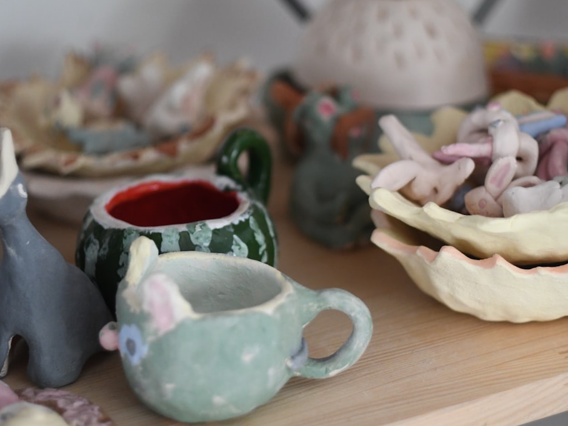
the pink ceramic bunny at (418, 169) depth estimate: 56.0 centimetres
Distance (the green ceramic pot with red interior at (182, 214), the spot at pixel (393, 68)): 18.2 centimetres
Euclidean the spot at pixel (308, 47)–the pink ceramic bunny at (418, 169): 20.9 centimetres
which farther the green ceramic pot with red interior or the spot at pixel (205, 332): the green ceramic pot with red interior
